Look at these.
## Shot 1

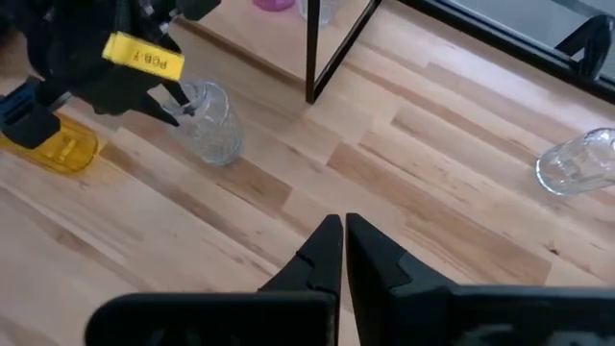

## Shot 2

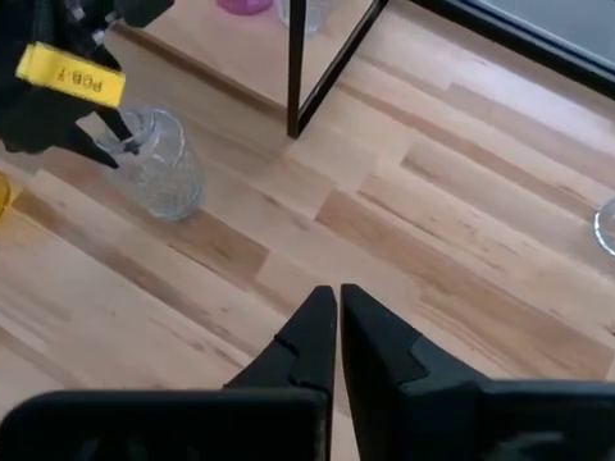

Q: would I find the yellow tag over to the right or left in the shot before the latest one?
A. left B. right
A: A
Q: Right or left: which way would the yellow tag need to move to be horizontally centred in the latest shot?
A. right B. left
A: A
